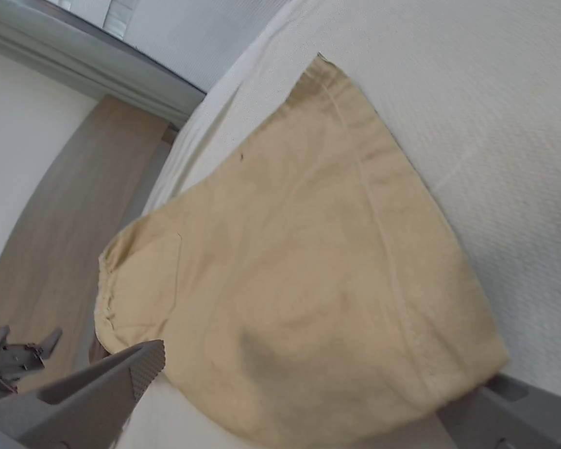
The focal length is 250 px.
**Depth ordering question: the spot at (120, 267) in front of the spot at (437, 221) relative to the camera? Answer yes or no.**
No

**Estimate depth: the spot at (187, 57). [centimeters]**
105.1

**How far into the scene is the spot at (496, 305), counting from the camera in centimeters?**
6.4

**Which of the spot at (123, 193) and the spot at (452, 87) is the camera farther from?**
spot at (123, 193)

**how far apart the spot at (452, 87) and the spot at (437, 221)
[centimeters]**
7.9

